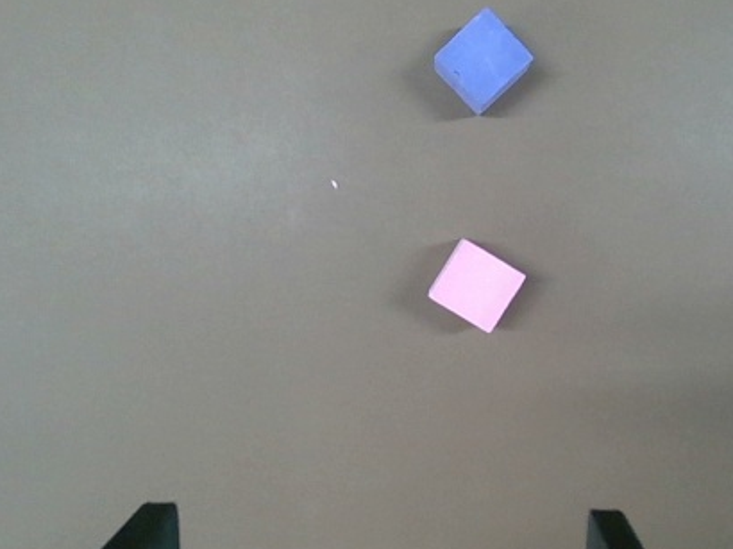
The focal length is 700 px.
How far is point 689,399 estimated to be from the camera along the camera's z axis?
64.0 cm

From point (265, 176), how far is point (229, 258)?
0.279 feet

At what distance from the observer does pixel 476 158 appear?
2.112 feet

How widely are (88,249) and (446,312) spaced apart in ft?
1.136

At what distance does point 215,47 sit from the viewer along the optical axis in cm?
65.9

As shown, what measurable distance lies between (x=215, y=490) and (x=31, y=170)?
35.4 centimetres

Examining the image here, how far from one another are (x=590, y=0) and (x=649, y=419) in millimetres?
398

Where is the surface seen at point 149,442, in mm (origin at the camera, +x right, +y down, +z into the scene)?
(-210, 164, 694)

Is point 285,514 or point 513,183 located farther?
point 285,514

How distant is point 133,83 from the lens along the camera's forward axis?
0.669 m

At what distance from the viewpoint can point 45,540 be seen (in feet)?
2.336

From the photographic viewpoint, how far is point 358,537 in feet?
2.233

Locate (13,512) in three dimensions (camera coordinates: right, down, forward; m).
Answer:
(-0.348, 0.236, 0.713)

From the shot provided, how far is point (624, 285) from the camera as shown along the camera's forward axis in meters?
0.638

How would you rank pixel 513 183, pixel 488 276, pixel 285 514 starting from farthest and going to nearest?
pixel 285 514
pixel 513 183
pixel 488 276

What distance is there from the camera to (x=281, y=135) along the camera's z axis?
2.163ft

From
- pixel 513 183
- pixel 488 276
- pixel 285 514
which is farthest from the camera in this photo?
pixel 285 514

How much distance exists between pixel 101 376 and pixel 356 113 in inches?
13.92

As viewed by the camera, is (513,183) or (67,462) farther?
(67,462)

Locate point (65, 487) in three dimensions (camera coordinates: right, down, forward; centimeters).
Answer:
(-29.5, 21.0, 70.5)

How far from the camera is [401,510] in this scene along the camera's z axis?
0.675 meters

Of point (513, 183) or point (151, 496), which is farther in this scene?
point (151, 496)

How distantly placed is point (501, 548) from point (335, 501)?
6.68 inches
